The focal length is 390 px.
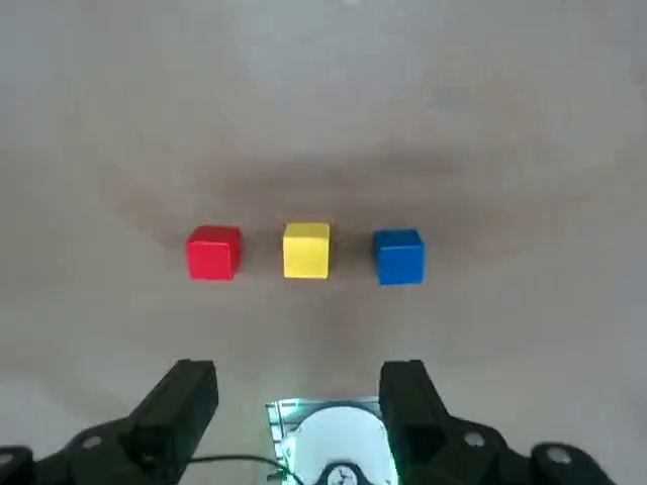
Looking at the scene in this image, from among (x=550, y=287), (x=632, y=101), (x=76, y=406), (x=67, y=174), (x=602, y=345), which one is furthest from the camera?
(x=76, y=406)

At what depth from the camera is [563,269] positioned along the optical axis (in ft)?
1.602

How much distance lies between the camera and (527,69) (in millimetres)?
395

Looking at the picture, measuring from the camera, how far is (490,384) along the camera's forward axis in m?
0.567

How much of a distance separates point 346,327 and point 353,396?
12.4cm

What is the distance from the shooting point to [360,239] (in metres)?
0.477

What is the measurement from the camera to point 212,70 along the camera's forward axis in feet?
1.315

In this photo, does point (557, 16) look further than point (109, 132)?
No

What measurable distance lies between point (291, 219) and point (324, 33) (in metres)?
0.201

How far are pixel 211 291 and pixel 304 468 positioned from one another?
29.4 centimetres

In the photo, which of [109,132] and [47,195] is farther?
[47,195]

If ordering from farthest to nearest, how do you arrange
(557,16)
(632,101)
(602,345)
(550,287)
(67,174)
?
(602,345), (550,287), (67,174), (632,101), (557,16)

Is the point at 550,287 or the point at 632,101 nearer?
the point at 632,101

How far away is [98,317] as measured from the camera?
53.2 cm

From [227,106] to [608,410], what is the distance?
26.88 inches

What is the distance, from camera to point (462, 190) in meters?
0.449

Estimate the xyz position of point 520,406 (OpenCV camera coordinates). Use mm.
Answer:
(291, 241, 583)

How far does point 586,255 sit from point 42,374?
0.770m

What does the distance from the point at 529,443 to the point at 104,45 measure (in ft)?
2.571

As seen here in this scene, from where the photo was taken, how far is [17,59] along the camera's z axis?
1.312 ft

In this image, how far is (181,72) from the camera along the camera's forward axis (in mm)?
402

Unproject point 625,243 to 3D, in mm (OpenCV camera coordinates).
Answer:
(364, -5, 472)

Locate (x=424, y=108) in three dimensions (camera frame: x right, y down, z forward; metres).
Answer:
(0.103, -0.146, 0.413)
